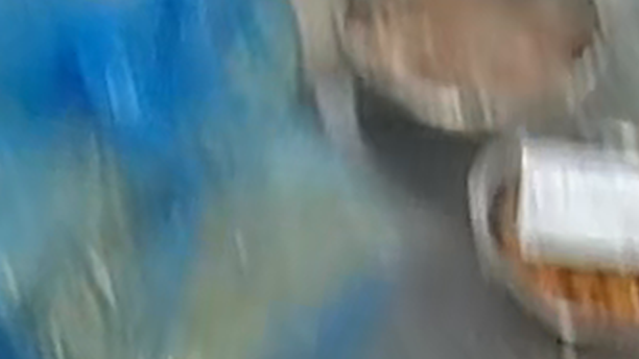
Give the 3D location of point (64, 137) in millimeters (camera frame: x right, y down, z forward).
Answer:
(-129, -21, 691)

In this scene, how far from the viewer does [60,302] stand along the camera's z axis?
67.1 centimetres

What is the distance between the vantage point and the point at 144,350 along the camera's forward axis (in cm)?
66.7

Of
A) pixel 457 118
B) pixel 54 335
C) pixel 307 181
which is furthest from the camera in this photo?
pixel 457 118

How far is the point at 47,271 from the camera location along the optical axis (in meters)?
0.68

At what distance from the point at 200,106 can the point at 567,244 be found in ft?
0.78

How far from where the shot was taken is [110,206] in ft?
2.28

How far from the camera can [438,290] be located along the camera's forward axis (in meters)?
0.80

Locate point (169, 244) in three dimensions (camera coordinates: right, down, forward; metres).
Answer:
(-0.073, 0.032, 0.673)

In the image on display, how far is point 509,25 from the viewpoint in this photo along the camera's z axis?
0.91 metres

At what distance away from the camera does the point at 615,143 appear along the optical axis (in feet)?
2.64

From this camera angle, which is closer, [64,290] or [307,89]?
[64,290]

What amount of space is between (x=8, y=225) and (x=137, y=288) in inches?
2.78

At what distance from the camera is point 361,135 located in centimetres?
87.5

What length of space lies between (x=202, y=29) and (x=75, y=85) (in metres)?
0.07

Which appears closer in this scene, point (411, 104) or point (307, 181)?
point (307, 181)

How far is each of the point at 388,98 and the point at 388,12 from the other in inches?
3.21

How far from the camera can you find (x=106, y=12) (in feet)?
2.25

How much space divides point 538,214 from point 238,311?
198 mm

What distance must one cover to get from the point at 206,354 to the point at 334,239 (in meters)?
0.10

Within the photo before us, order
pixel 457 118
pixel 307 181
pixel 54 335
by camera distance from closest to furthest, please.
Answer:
pixel 54 335 → pixel 307 181 → pixel 457 118

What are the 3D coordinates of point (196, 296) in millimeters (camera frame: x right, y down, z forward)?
(-61, 58, 680)

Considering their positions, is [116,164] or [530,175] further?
[530,175]
